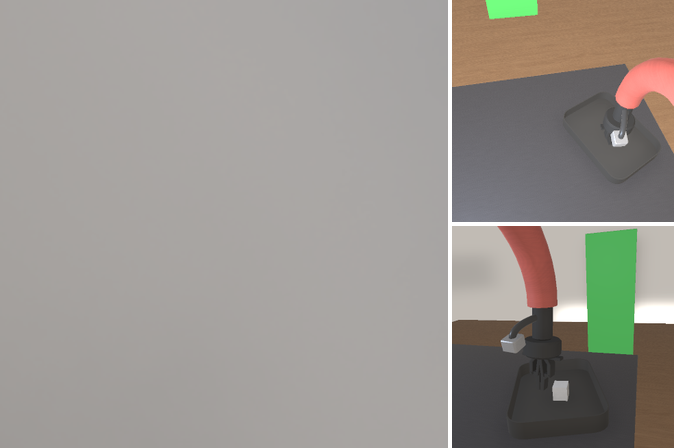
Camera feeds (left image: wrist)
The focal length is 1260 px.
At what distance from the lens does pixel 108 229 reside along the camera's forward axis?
0.491 feet

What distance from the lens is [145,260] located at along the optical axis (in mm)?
150

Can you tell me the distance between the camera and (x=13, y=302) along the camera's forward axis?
0.15 m

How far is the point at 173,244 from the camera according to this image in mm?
150

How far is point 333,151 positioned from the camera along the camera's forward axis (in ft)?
0.48
